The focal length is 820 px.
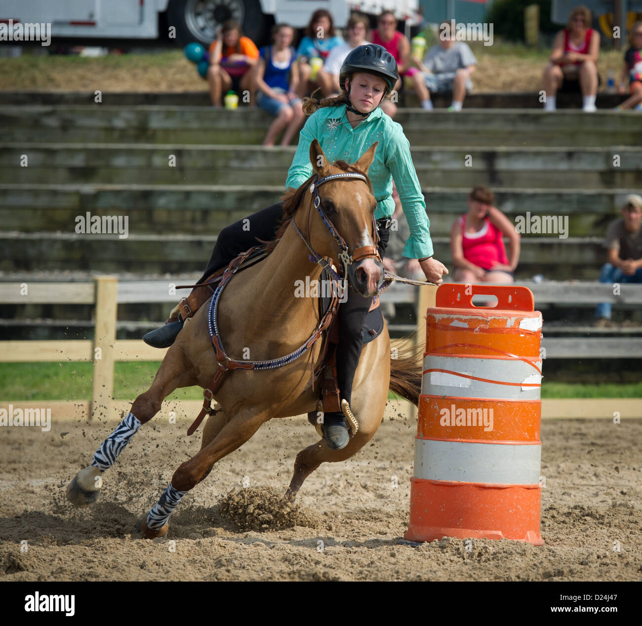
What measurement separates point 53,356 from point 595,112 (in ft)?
30.2

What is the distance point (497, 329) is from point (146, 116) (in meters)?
9.95

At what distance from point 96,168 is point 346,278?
9.57 metres

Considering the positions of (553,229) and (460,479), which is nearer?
(460,479)

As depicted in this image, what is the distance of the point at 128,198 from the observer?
11.7 m

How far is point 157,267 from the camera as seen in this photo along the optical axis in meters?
11.2

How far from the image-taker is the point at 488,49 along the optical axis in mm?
23594

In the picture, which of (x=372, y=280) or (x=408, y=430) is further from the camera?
(x=408, y=430)

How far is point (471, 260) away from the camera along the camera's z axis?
9469mm

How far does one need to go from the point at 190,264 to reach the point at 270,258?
23.1 ft

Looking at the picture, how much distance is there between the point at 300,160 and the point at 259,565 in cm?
214

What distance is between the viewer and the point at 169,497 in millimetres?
4406

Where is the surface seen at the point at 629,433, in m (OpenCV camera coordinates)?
(3.14, 1.23, 8.31)

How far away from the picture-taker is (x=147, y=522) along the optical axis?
14.8 feet

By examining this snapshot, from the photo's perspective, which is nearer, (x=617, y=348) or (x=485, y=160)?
(x=617, y=348)

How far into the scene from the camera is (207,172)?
12.2 meters

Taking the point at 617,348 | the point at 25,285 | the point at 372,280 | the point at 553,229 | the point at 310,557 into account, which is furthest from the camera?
the point at 553,229

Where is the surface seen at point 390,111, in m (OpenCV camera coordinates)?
(0.97, -2.80, 11.38)

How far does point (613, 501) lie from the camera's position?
5910 mm

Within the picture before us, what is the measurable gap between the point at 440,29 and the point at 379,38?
4.81 ft

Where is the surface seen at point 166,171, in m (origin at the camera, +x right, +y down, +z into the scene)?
(-2.33, -2.13, 12.30)

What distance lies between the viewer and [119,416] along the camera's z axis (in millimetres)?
7969

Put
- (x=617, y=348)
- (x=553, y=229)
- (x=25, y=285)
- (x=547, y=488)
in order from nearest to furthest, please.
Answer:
(x=547, y=488)
(x=25, y=285)
(x=617, y=348)
(x=553, y=229)
